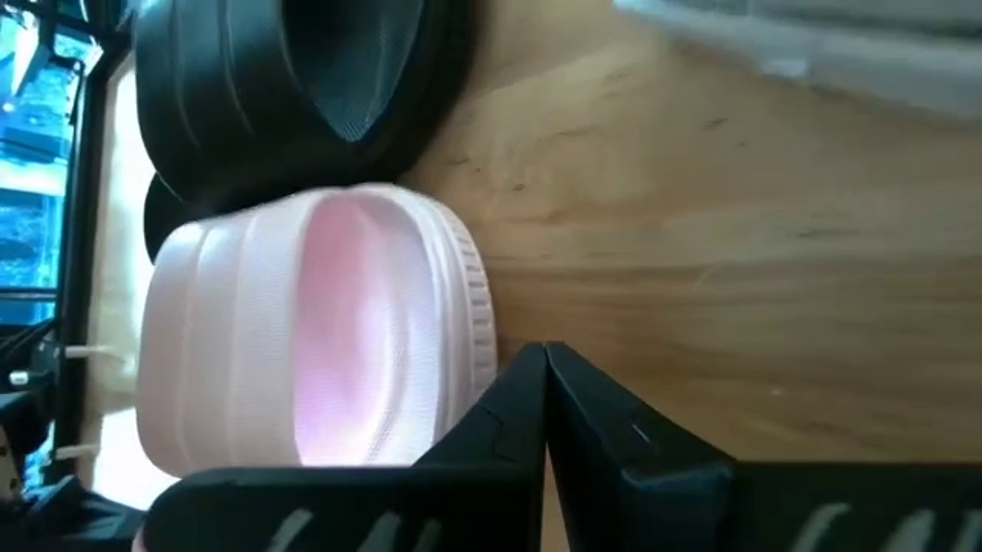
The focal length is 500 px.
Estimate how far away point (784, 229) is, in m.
0.107
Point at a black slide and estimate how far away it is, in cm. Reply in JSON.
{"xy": [292, 92], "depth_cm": 16.5}
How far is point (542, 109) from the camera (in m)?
0.153
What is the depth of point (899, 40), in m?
0.096
